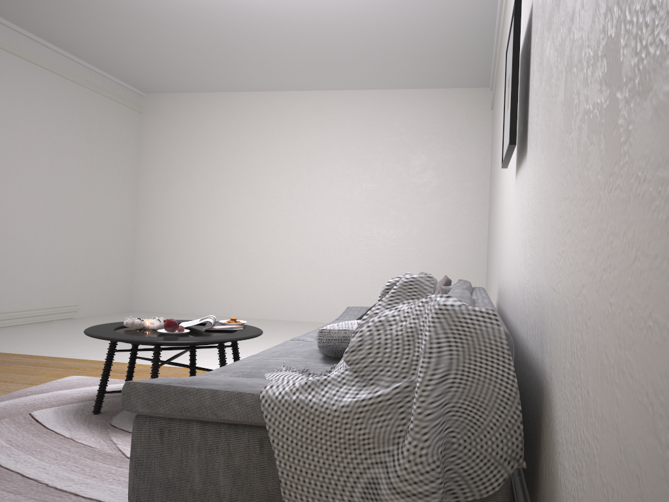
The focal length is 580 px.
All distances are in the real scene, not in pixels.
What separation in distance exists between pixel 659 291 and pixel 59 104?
7575 millimetres

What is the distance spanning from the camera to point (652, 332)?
0.63 meters

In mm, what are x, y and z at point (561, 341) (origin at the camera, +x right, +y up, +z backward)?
(436, -192, -1237)

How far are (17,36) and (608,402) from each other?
718 cm

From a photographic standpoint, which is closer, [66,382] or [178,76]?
[66,382]

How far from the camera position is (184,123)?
844cm

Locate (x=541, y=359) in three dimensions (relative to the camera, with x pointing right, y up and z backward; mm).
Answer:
(497, -291, -1567)

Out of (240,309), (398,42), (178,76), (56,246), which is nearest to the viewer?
(398,42)

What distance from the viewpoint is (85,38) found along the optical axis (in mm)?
6446

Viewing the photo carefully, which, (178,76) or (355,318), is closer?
(355,318)

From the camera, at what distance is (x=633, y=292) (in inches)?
27.8

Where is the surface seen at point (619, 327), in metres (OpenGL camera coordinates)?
(0.35, -0.10, -0.77)

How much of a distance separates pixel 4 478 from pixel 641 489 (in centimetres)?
226

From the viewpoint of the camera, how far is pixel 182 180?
27.6ft

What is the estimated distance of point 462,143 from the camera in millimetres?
7660

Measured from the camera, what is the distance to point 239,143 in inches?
325

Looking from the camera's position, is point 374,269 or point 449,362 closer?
point 449,362

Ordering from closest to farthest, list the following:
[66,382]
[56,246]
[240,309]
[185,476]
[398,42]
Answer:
[185,476], [66,382], [398,42], [56,246], [240,309]

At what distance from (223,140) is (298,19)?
3027 mm

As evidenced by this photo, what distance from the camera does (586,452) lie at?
37.1 inches

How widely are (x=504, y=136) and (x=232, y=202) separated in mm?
6086

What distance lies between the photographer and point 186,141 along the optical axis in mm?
8424

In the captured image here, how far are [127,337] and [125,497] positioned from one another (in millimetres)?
981
